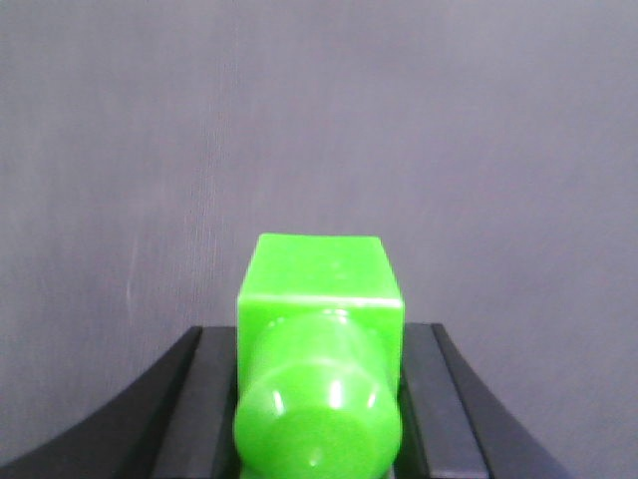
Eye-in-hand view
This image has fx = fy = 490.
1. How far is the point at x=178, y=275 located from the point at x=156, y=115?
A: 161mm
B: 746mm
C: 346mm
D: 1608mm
A
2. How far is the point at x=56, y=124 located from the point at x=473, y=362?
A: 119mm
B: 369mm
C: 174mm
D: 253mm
B
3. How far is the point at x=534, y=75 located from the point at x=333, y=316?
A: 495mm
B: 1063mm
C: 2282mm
A
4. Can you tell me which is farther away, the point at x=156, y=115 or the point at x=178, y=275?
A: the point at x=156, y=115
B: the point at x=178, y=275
A
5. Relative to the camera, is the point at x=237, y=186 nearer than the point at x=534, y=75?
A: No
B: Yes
B
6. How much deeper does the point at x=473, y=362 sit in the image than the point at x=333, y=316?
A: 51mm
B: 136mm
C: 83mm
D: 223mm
D
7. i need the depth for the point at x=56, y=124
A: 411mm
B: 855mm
A
